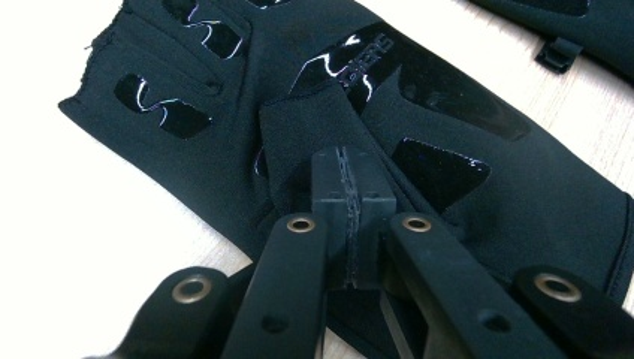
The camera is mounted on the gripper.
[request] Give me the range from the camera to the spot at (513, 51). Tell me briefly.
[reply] 14.2 cm, roughly.
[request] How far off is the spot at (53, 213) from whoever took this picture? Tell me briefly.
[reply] It's about 10.3 cm away.
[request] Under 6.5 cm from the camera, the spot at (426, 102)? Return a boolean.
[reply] false
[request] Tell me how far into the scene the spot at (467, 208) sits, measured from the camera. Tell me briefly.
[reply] It's roughly 9.8 cm from the lens.
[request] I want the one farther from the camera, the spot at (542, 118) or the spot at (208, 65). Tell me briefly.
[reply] My answer is the spot at (542, 118).
